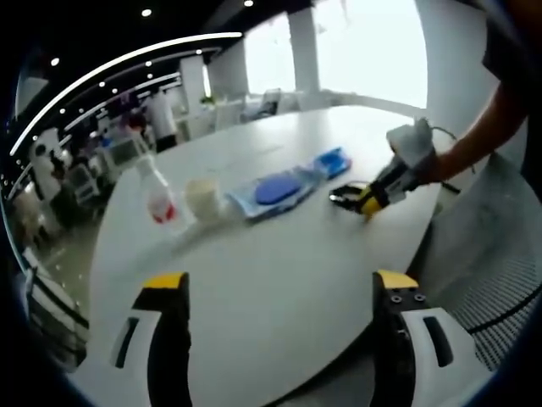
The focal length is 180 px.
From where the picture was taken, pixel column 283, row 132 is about 86.2 centimeters away.
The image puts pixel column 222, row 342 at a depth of 16.2 centimeters.
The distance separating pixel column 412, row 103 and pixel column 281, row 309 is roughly 252.3 centimeters.
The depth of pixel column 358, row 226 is 30.5 centimeters.
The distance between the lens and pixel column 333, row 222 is 32.3 centimeters.
